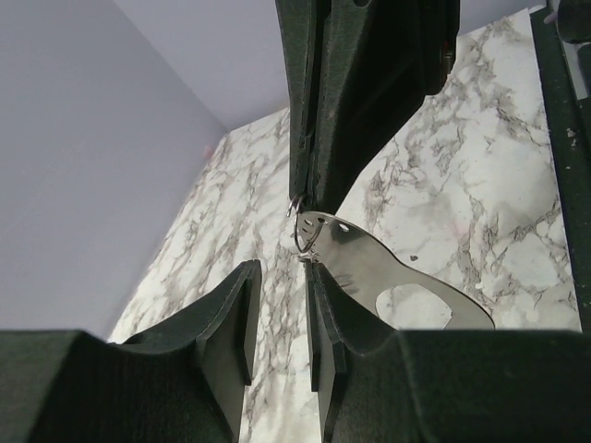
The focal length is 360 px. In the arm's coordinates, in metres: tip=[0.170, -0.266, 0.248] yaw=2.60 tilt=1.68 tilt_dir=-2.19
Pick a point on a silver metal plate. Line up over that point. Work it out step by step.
Silver metal plate: pixel (362, 265)
Spot straight below the gripper: (454, 432)
Offset right in the image ≈ 0.025 m (measured in the arm's xy plane; from this camera angle, the point appears left of the landing spot)
Offset up in the image ≈ 0.011 m
Image right, in the arm's axes = (cos(yaw), sin(yaw)) = (cos(2.60), sin(2.60)) = (-0.857, 0.516)
Image up, in the arm's axes = (-sin(yaw), cos(yaw)) = (-0.516, -0.857)
Move = offset right × image right + offset up × image up = 0.025 × (-0.857, 0.516) + 0.011 × (-0.516, -0.857) = (-0.027, 0.003) m
Target = tip + move = (0.170, -0.266) + (-0.027, 0.003) = (0.143, -0.263) m
Distance to move = √((-0.027)² + 0.003²) = 0.027 m
Lined up already (within 0.02 m)? 0.027 ≥ 0.02, so no
